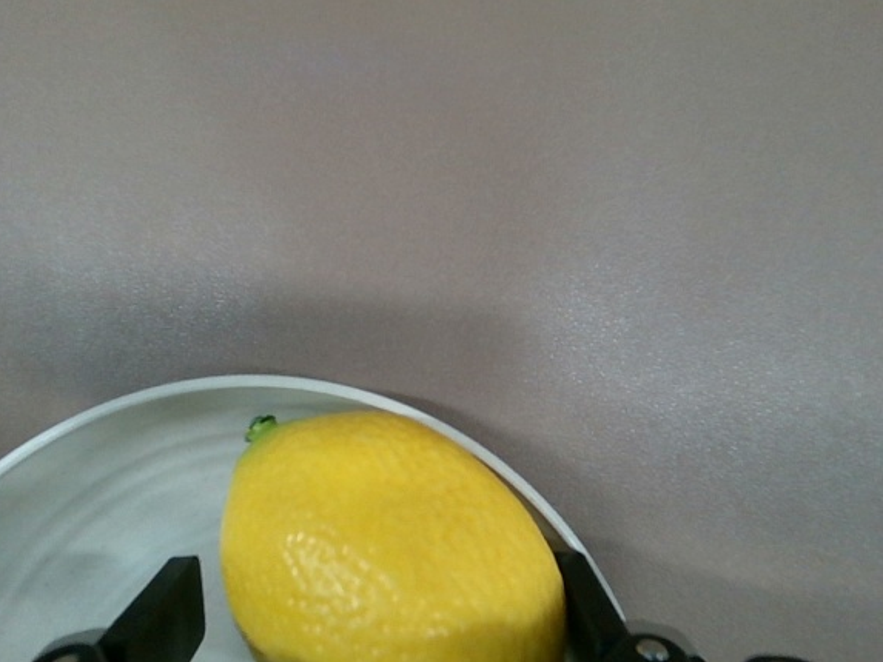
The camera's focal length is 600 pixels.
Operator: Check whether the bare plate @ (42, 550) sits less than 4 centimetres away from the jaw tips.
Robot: no
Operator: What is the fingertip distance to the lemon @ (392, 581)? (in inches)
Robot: I'd put it at 2 inches.
